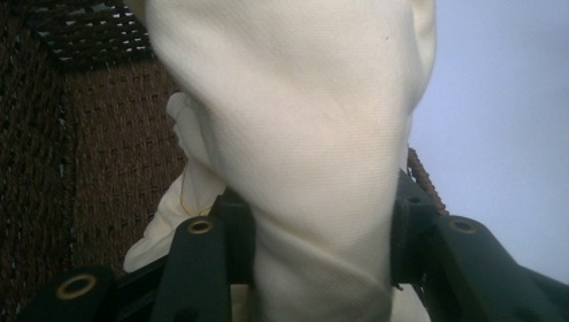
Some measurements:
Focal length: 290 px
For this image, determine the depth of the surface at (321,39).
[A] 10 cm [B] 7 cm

B

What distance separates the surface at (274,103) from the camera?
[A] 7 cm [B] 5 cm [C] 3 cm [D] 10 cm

A

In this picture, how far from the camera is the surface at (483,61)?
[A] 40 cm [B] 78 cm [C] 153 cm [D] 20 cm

A

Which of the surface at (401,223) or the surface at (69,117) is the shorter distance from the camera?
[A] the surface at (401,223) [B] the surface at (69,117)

A

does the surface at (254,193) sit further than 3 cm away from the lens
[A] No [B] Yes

B

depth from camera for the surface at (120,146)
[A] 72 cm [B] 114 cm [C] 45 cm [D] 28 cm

D

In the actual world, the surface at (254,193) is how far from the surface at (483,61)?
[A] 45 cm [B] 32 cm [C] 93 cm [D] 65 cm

A

